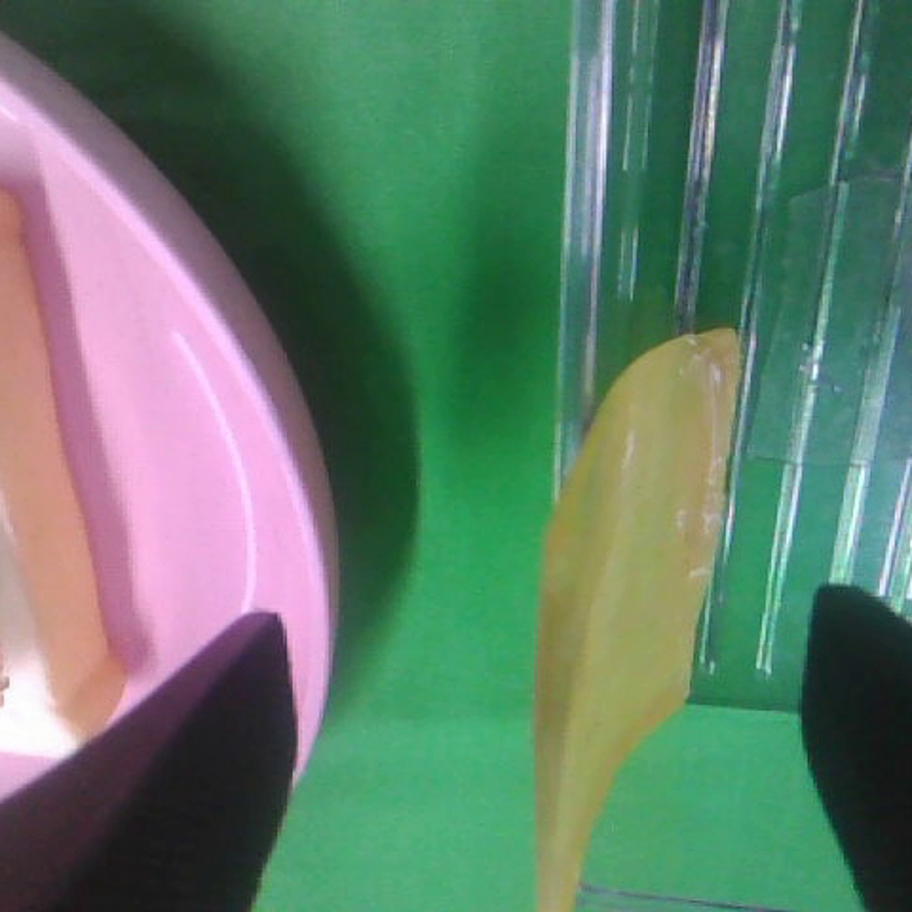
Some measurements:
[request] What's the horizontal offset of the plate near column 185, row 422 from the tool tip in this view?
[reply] Looks like 2.5 inches to the left.
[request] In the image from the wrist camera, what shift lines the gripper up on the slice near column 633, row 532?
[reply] Go 0.6 inches to the right and 0.2 inches up.
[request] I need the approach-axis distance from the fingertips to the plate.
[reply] About 2.7 inches along the axis.
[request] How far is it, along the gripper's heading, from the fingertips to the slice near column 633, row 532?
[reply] Roughly 1.1 inches ahead of the tips.
